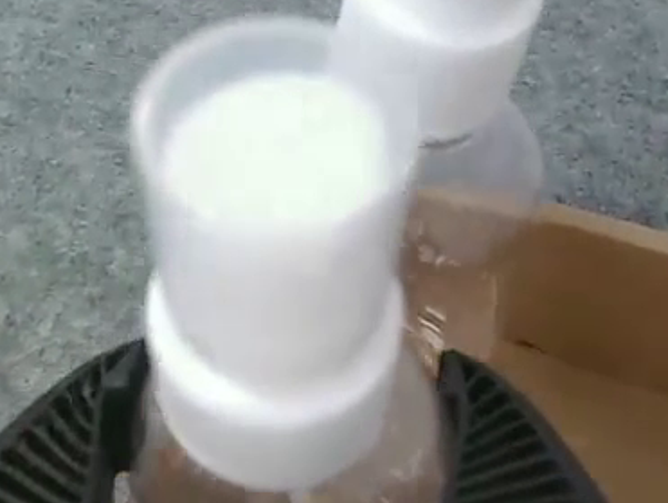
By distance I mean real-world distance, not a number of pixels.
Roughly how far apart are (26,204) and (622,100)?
235 millimetres

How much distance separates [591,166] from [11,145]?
225 mm

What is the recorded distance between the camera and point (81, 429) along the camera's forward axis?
10.0cm

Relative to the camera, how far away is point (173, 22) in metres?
0.342

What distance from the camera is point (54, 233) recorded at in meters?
0.295

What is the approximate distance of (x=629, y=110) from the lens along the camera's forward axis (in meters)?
0.330

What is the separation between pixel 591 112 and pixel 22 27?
0.788 feet

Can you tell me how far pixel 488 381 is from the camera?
11.9 cm

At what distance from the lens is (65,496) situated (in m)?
0.090

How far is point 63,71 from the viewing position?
13.13 inches

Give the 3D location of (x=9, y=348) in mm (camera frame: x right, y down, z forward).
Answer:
(-109, 33, 268)

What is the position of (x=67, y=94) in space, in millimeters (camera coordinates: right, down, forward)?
(-111, -65, 328)

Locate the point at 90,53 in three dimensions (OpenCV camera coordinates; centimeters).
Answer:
(-10.3, -8.5, 33.7)

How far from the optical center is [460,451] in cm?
10.6

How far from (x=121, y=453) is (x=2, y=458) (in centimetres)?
1.7

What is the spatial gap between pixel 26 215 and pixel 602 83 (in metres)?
0.231

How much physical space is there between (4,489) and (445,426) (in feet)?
0.184

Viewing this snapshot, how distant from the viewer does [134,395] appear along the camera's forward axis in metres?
0.111
